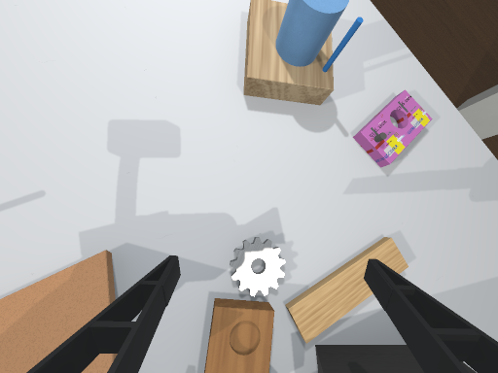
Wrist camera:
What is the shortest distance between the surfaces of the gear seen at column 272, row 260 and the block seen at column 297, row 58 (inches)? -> 5.9 inches
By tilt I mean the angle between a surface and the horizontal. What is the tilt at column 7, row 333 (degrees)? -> 31°
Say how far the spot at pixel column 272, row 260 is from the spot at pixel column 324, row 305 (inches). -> 2.4 inches
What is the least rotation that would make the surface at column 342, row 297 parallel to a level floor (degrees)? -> 0°
